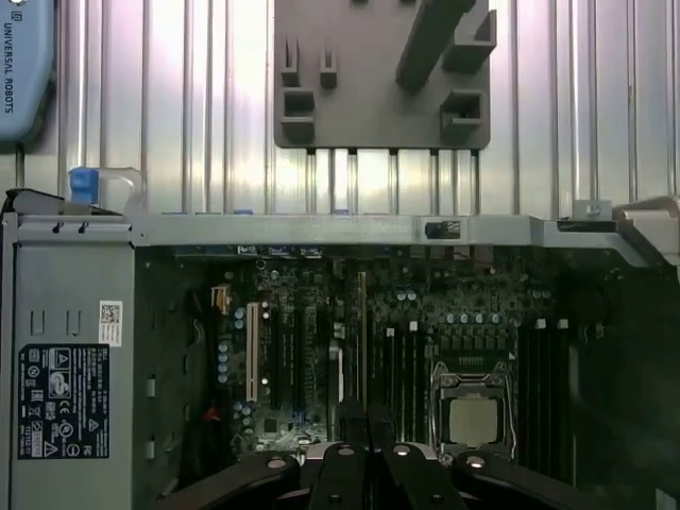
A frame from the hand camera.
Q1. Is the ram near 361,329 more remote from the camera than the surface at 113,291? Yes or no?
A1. Yes

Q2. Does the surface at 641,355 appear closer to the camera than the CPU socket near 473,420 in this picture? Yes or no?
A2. Yes

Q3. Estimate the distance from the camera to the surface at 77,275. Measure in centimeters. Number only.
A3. 23.2

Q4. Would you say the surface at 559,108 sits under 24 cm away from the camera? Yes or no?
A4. No

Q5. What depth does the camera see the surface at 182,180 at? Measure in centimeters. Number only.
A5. 40.2

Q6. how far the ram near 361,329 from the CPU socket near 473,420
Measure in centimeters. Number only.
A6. 12.8

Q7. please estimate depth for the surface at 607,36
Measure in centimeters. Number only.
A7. 41.4

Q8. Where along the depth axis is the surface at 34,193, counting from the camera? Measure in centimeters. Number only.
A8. 24.5

